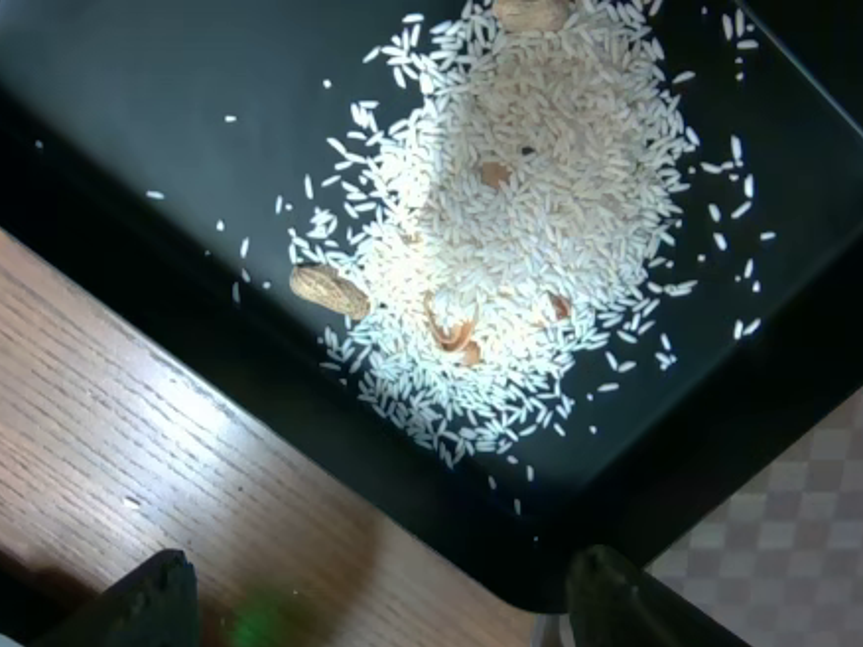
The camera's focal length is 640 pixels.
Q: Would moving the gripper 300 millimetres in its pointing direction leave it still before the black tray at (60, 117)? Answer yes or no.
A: no
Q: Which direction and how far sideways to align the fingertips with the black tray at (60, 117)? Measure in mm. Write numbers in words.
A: one hundred millimetres left
